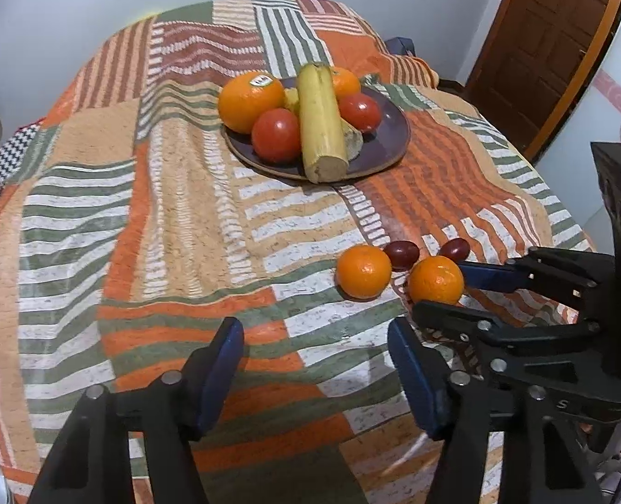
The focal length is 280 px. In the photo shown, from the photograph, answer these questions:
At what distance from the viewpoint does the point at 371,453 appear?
0.098 m

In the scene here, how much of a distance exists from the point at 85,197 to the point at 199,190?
123mm

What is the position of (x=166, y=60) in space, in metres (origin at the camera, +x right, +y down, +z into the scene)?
(-0.215, -0.282, 0.303)

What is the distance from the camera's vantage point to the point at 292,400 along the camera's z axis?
11.5 centimetres

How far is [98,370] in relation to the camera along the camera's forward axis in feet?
0.404

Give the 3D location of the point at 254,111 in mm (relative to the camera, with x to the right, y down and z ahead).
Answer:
(-50, -124, 224)

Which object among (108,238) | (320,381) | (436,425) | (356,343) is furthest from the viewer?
(108,238)

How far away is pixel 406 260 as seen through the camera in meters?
0.182

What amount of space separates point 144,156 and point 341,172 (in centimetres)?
19.8

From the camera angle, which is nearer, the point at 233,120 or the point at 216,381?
the point at 216,381

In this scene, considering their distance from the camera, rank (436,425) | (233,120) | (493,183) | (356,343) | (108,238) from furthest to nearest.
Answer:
1. (493,183)
2. (233,120)
3. (108,238)
4. (356,343)
5. (436,425)

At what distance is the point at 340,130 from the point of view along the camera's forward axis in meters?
0.202

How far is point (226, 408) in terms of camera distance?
0.109 metres

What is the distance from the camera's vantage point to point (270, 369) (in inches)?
5.27

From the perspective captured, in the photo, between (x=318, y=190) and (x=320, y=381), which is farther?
(x=318, y=190)

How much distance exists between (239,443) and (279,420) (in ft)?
0.070

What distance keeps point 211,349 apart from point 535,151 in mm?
1431

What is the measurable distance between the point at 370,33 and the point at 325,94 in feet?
1.433

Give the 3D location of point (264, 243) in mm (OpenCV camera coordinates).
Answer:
(-32, -6, 193)

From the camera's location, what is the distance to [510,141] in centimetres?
153.5

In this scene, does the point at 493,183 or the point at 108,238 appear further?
the point at 493,183

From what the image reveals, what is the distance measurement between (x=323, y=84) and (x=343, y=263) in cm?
15.1

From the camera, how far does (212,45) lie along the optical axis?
1.056 feet
